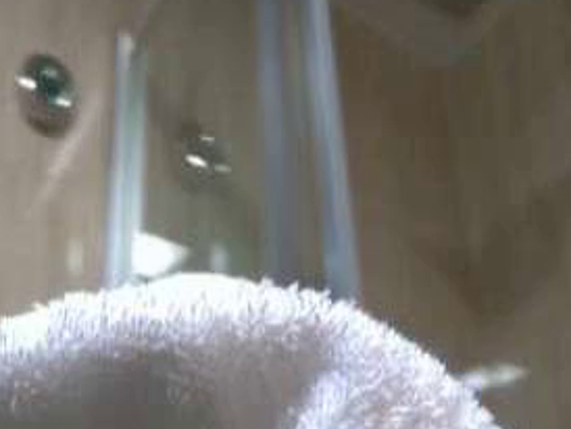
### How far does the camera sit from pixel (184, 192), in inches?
Around 39.1 in.

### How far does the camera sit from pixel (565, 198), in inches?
About 52.8 in from the camera.

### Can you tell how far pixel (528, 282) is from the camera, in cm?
Pixel (528, 282) sits about 137.0 cm away.

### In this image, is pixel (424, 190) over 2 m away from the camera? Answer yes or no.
no

